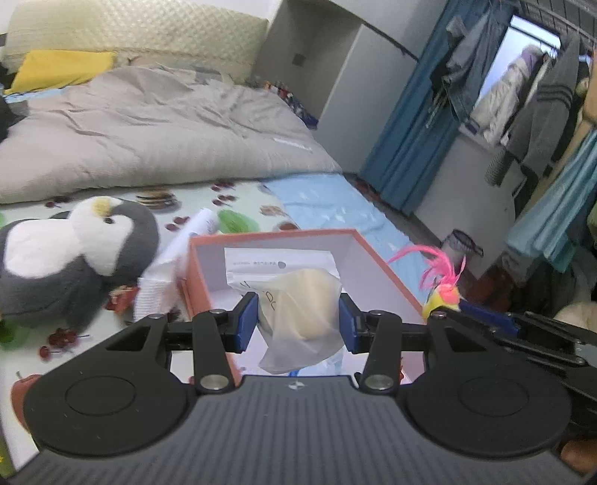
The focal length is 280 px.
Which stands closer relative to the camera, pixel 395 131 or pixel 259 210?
pixel 259 210

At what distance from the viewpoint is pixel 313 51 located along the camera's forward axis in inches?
71.18

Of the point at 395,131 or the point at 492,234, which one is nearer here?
the point at 492,234

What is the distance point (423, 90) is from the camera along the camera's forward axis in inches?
75.57

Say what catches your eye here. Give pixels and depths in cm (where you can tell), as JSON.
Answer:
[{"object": "fruit-print sheet", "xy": [238, 220], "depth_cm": 60.4}, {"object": "clear plastic bag", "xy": [298, 309]}, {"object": "open orange box", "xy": [384, 265], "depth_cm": 45.9}]

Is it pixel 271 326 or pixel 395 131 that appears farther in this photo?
pixel 395 131

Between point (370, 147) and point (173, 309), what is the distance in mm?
2339

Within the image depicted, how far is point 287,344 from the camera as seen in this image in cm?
13.3

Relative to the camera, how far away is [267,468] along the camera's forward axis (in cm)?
3.6

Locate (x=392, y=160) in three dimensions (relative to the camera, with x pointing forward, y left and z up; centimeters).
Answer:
(231.1, -82.5, 64.8)

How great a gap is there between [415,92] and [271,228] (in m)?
2.08

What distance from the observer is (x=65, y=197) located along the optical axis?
433 millimetres

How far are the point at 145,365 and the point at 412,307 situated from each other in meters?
0.42

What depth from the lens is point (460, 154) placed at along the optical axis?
6.389 ft

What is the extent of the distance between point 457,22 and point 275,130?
1.54 metres

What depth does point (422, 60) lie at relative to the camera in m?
1.84

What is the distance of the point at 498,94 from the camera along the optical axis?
1095mm

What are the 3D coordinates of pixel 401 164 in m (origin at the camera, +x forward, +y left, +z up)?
(2.184, -0.859, 0.588)
